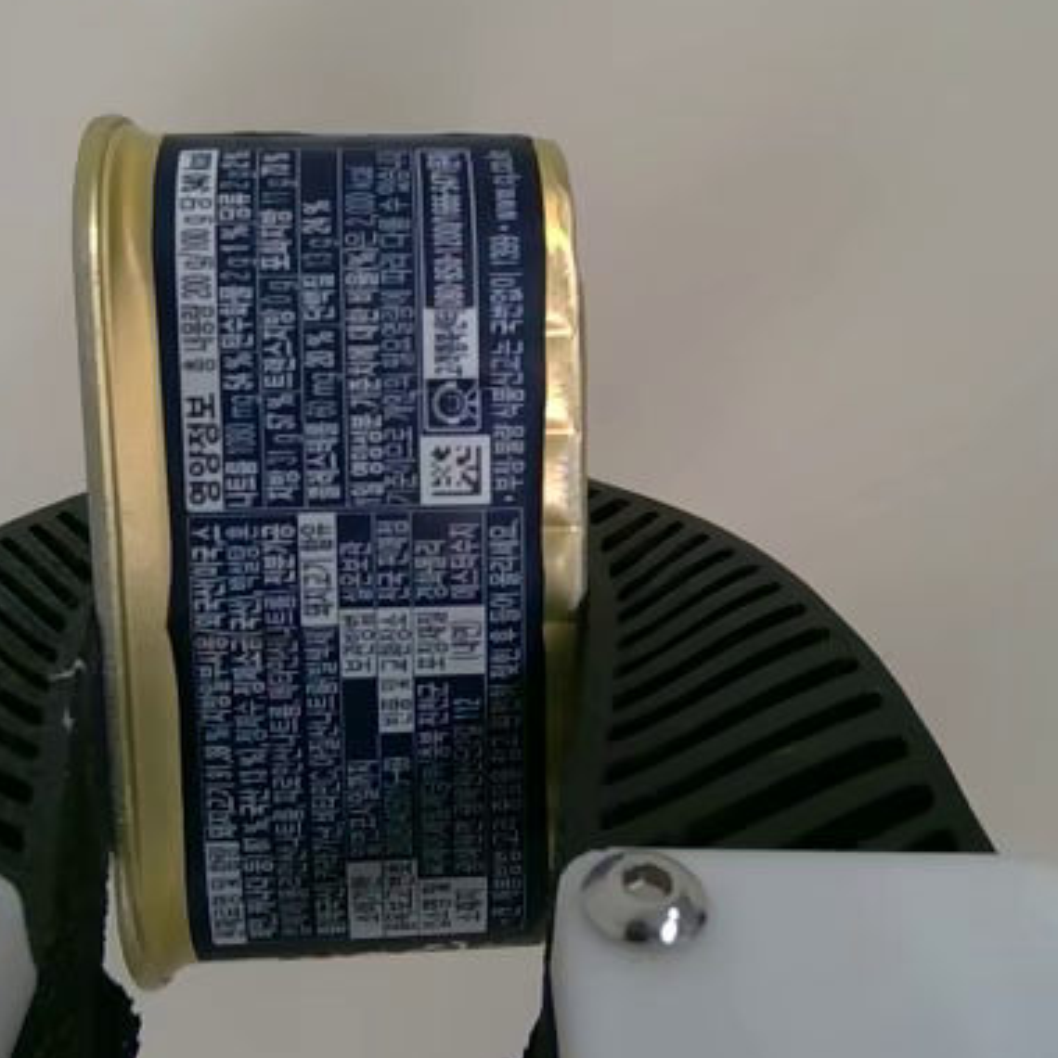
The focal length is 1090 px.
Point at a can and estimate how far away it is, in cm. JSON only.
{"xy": [349, 547], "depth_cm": 10.4}
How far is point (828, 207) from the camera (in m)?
0.285
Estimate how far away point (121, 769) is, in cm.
10.5
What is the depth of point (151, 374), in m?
0.101
